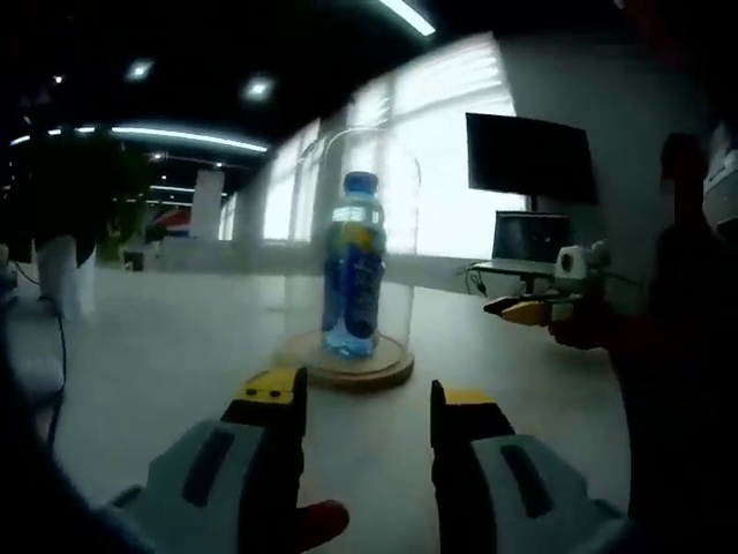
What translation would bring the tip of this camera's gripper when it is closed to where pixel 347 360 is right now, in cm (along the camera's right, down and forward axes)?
(-2.5, 5.2, 12.5)

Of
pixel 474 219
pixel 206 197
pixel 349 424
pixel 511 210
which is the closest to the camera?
pixel 349 424

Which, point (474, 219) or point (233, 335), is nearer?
point (233, 335)

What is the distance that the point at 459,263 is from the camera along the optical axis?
4.828 ft

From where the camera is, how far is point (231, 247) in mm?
1009

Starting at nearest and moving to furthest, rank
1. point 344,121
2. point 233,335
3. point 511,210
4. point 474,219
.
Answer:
point 233,335 → point 511,210 → point 474,219 → point 344,121

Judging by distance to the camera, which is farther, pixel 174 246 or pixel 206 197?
pixel 206 197

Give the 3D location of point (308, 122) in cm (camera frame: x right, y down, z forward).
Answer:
(-97.5, -215.6, 312.0)

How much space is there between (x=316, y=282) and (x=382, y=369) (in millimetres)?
118

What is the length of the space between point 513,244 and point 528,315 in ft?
2.873

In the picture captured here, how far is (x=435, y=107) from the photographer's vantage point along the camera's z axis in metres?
1.592

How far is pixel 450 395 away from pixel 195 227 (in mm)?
5412

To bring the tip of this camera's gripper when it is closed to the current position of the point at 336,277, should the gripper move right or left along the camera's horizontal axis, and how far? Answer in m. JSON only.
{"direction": "left", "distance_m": 0.037}

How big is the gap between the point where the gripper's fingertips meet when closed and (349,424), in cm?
8.1

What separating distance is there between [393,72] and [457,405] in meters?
2.751

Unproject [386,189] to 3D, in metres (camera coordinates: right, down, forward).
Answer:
(0.015, -0.084, 0.258)

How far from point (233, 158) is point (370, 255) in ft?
16.905

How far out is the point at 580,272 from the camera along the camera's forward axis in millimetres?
246

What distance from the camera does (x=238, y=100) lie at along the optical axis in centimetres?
235.2

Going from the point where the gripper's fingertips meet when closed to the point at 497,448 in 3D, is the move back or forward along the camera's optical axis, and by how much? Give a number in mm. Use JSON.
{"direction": "back", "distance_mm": 76}

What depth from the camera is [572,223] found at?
2.915 feet

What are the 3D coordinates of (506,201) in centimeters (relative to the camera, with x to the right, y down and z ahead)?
(78.6, -38.2, 124.5)

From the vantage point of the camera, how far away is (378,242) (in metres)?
0.258

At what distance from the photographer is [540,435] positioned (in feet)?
0.400

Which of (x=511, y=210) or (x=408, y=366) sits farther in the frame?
(x=511, y=210)

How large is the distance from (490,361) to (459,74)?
206.0cm

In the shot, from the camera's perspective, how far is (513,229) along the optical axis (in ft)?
3.182
